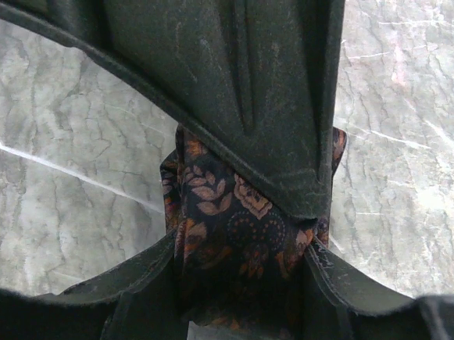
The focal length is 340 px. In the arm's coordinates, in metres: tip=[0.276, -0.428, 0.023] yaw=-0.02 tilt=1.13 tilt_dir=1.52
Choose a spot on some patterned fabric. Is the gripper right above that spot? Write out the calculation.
Patterned fabric: at (241, 242)
Spot straight below the gripper: (247, 229)
Gap right in the picture ~ -0.003 m
Gap up in the picture ~ -0.009 m
Picture right, in the arm's axes = (cos(yaw), sin(yaw)) = (cos(-0.02), sin(-0.02)) = (1.000, -0.020)
Picture up, in the arm's axes = (-sin(yaw), cos(yaw)) = (0.020, 1.000)
Move = gap right * picture right + gap up * picture up = -0.003 * (1.000, -0.020) + (-0.009) * (0.020, 1.000) = (-0.003, -0.009) m
Target = tip + move = (0.276, -0.428) + (-0.003, -0.009) = (0.273, -0.437) m
Distance to move = sqrt((-0.003)**2 + (-0.009)**2) = 0.009 m
Lined up (within 0.02 m)? 0.009 < 0.02, so yes
